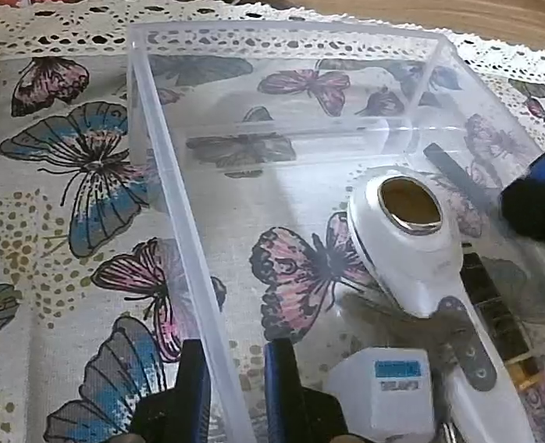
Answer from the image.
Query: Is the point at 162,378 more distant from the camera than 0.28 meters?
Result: Nope.
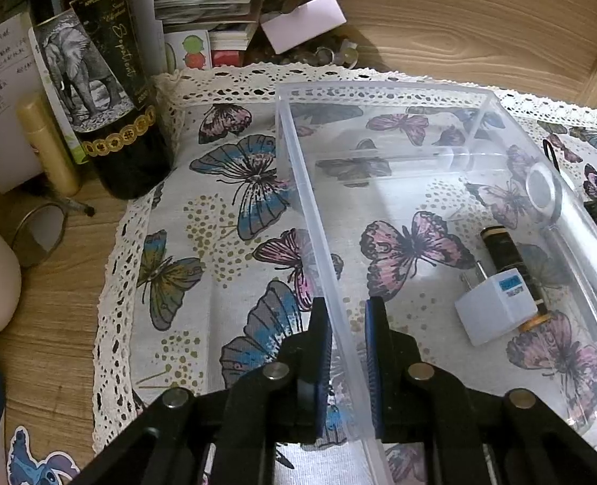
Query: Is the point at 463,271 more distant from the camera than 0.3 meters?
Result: Nope.
